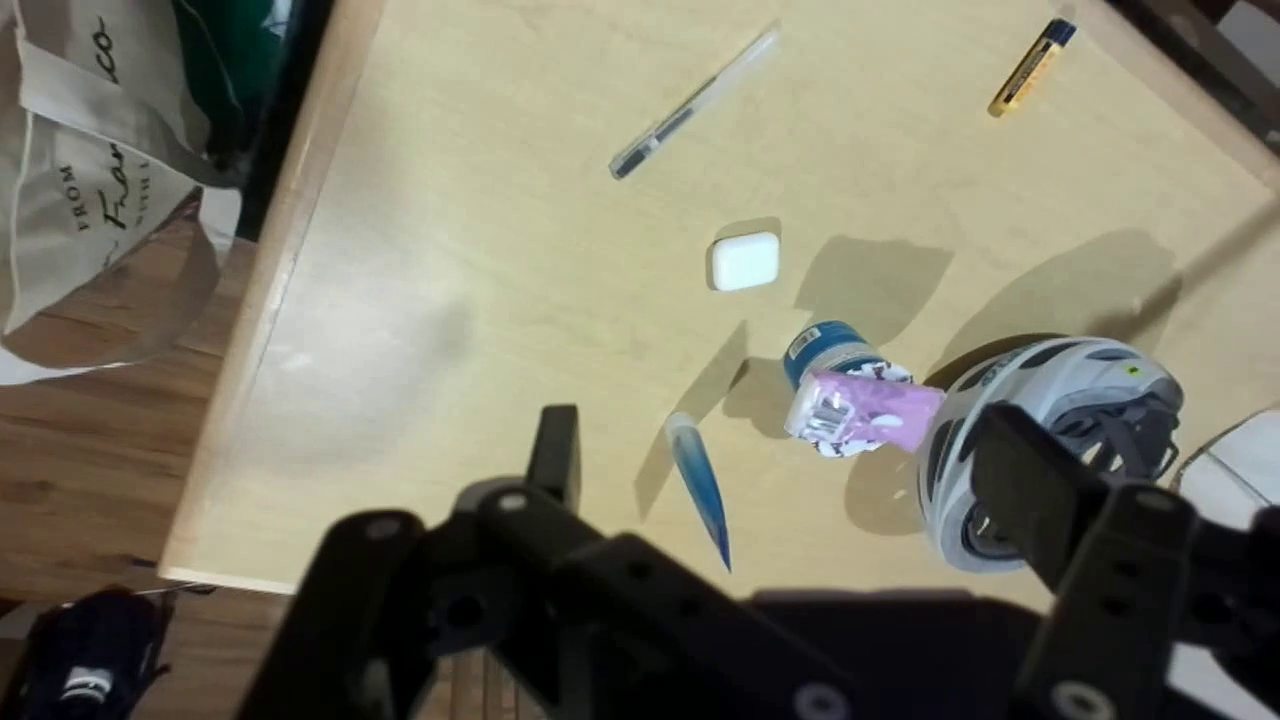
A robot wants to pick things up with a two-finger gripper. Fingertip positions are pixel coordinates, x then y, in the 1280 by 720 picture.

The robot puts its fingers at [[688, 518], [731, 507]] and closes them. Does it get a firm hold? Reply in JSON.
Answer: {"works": true}

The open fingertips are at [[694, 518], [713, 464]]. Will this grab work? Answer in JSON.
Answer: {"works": false, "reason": "slips"}

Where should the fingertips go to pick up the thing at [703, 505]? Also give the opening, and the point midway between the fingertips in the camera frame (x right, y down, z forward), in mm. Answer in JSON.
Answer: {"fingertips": [[684, 508], [730, 492]], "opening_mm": 42, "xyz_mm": [54, 120, 638]}

